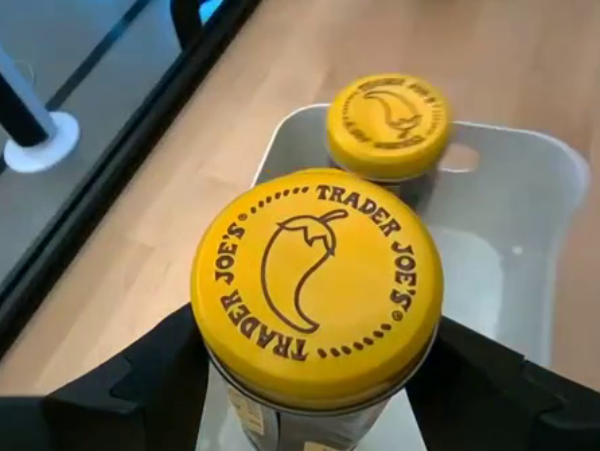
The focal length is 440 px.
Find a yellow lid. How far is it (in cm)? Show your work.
Position in the image: (319, 276)
Edge pixels: (228, 206), (405, 369)
Size in the image = √((405 - 228)² + (369 - 206)²) = 241 px
True size ≈ 4.8 cm
Distance from the camera = focal length × true size / size in the image = 440 × 4.8 / 241 = 8.8 cm
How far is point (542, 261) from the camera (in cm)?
19.8
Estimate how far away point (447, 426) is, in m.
0.08
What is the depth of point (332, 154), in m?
0.18
